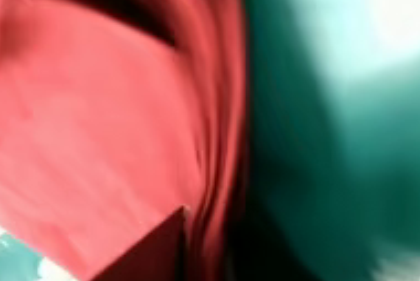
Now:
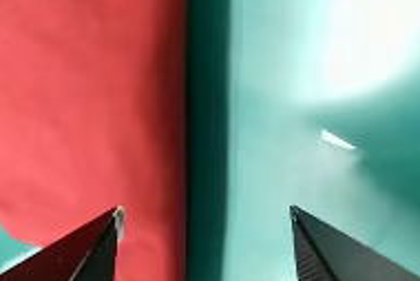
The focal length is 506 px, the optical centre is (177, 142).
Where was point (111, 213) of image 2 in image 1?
on the gripper
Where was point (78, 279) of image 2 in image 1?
on the gripper
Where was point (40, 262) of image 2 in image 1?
on the gripper
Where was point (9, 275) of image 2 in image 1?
on the gripper
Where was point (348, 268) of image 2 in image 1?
on the gripper
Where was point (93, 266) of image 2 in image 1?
on the gripper
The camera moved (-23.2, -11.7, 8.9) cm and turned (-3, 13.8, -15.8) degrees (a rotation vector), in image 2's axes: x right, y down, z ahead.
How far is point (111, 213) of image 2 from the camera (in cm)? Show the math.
Same point in image 1: it moves with the camera, so can't triangulate
Depth by eye ≈ 15.8 cm
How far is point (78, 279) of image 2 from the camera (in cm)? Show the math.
Same point in image 1: it moves with the camera, so can't triangulate
Depth by eye ≈ 12.7 cm
